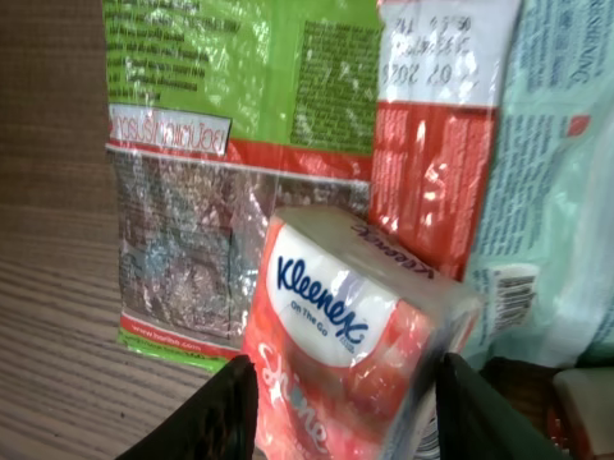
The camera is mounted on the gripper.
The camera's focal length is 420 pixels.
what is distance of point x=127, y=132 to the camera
146 mm
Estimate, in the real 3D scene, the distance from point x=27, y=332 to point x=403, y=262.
205 mm
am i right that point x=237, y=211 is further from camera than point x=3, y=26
no
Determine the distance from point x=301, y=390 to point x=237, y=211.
62 mm
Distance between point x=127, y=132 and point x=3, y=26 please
87 mm
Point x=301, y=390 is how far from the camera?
100 mm
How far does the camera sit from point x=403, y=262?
96 mm
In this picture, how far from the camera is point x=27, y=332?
218 mm
